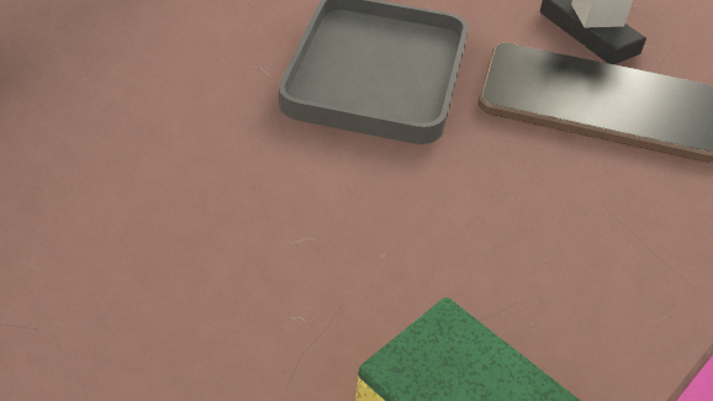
Question: Judging by depth only, is the spot at (495,378) nearer to the viewer than the tray at (375,68)? Return a boolean.
Answer: True

Question: Looking at this photo, what's the depth of the phone at (605,101)? Roughly is fine.
Answer: 511 mm.

Question: Which lies at the greater depth: the spot at (709,149) or the spot at (371,333)?
Answer: The spot at (709,149).

Question: The phone at (605,101) from the spot at (709,149), distance? Roughly is fine.
Answer: 67 mm.

Question: Give the depth of the spot at (524,396) relative to the camera. Roughly is fine.
Answer: 330 mm.

Question: the depth at the spot at (572,400)? Roughly is fine.
Answer: 331 mm.

Question: Give me the range from the camera to the spot at (376,49). Roughly is fine.
Answer: 543 mm.

